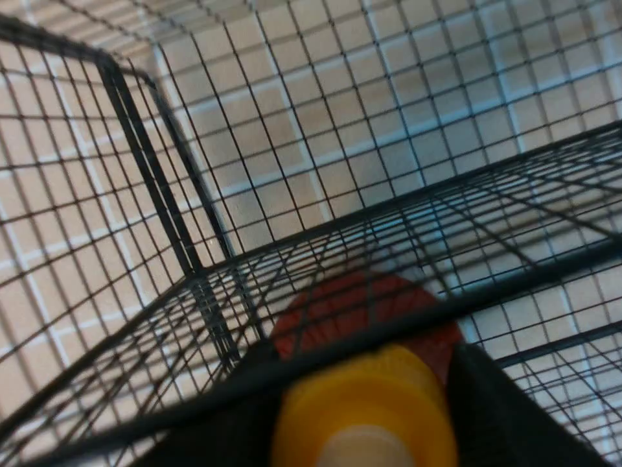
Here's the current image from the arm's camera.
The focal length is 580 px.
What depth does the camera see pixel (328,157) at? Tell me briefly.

11 inches or so.

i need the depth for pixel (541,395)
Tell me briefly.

Approximately 11 inches.

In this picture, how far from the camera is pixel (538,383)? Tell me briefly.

11 inches, roughly.

